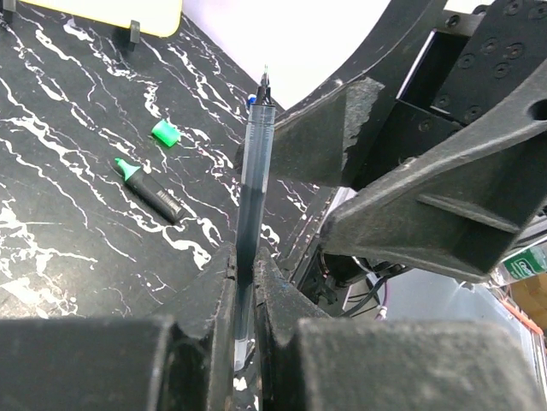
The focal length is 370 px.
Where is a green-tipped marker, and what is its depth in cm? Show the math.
Pixel: (140, 181)
Endpoints: (115, 160), (180, 217)
Size in the image = sqrt((180 - 115)^2 + (217 - 160)^2) = 86 px
Actual size ≈ 9.8 cm
Depth = focal length * actual size / size in the image = 370 * 9.8 / 86 = 42.2 cm
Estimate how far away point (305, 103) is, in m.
0.150
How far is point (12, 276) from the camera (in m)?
0.315
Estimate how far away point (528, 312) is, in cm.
226.8
